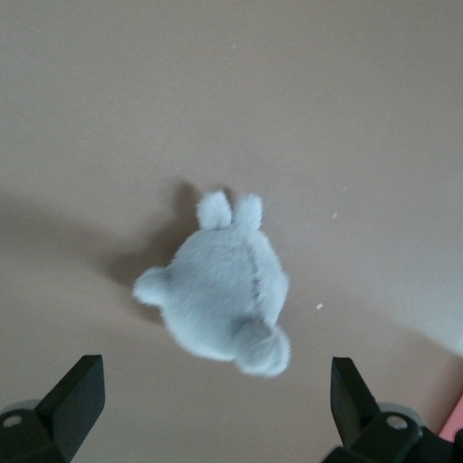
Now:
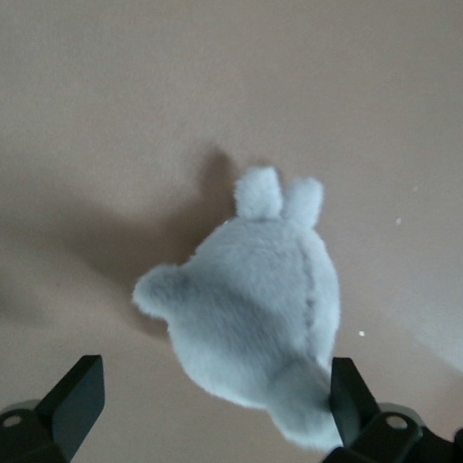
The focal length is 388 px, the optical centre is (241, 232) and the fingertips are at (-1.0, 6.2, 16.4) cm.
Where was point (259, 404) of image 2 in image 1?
[229, 356]
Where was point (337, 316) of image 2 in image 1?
[281, 291]
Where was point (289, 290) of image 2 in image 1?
[240, 275]
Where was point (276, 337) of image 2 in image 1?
[233, 307]
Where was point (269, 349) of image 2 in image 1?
[229, 315]
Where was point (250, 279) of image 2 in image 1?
[212, 271]
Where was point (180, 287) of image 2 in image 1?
[165, 282]
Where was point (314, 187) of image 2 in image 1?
[255, 200]
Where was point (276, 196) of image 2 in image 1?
[226, 210]
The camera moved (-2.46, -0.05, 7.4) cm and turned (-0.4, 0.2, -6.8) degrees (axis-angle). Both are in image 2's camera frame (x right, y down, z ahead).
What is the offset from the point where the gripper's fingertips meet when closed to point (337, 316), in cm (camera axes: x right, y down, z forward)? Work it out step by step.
In image 1: (281, 291)
Lens distortion: small
Without the rotation = (281, 291) rotated by (0.4, -0.2, 6.8) degrees = (272, 292)
Disparity in x = 272 - 337 = -65 px
Pixels from centre = 272 - 241 = 31 px
Depth = (focal length * move right - pixels from centre * move ahead) / disparity = (388 * (-2.46) - 31 * 7.4) / (-65) = (-954.48 - 229.4) / (-65) = -1183.88 / (-65) = 18.2 cm
Right of the camera = (x - centre x) * depth / focal length = (337 - 241) * 18.2 / 388 = 4.5 cm
Down from the camera = (y - centre y) * depth / focal length = (316 - 232) * 18.2 / 388 = 3.9 cm
Offset = (right, down, depth) - fingertips = (4.5, 3.9, 18.2) - (-1.0, 6.2, 16.4) = (5.5, -2.3, 1.8) cm
Between the fingers? no
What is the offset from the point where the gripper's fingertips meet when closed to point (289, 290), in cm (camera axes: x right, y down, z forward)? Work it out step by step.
In image 1: (240, 275)
Lens distortion: small
Without the rotation = (240, 275) rotated by (0.4, -0.2, 6.8) degrees = (234, 272)
Disparity in x = 234 - 289 = -55 px
Pixels from centre = 234 - 241 = -7 px
Depth = (focal length * move right - pixels from centre * move ahead) / disparity = (388 * (-2.46) - (-7) * 7.4) / (-55) = (-954.48 - (-51.8)) / (-55) = -902.68 / (-55) = 16.4 cm
Right of the camera = (x - centre x) * depth / focal length = (289 - 241) * 16.4 / 388 = 2.0 cm
Down from the camera = (y - centre y) * depth / focal length = (290 - 232) * 16.4 / 388 = 2.5 cm
Offset = (right, down, depth) - fingertips = (2.0, 2.5, 16.4) - (-1.0, 6.2, 16.4) = (3.0, -3.7, 0.0) cm
Between the fingers? no
